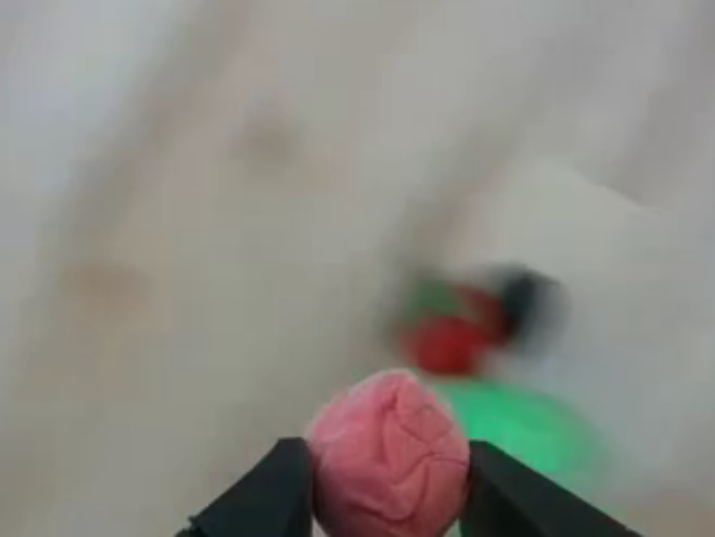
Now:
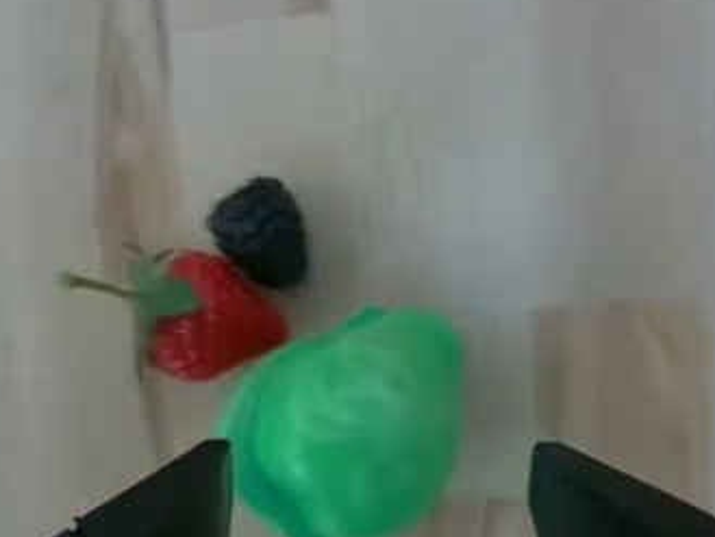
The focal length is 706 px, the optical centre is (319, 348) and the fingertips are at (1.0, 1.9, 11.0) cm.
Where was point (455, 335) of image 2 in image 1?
[584, 451]
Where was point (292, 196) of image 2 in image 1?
[551, 294]
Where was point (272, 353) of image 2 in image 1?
[465, 380]
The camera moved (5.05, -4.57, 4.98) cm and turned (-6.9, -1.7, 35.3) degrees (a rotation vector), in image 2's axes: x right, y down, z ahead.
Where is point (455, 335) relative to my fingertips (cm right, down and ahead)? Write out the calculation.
In image 1: (584, 451)
Lens distortion: small
Corrected for the turn = (584, 451) rotated by (6.9, 1.7, -35.3) degrees = (593, 191)
Parallax in y = 191 - 335 = -144 px
Pixels from centre = 191 - 348 = -157 px
Depth = (focal length * move down - pixels from centre * move ahead) / parallax = (706 * (-4.57) - (-157) * 4.98) / (-144) = (-3226.42 - (-781.86)) / (-144) = -2444.56 / (-144) = 17.0 cm
Right of the camera = (x - centre x) * depth / focal length = (455 - 319) * 17.0 / 706 = 3.3 cm
Down from the camera = (y - centre y) * depth / focal length = (335 - 348) * 17.0 / 706 = -0.3 cm
Offset = (right, down, depth) - fingertips = (3.3, -0.3, 17.0) - (1.0, 1.9, 11.0) = (2.3, -2.2, 6.0) cm
Between the fingers? no
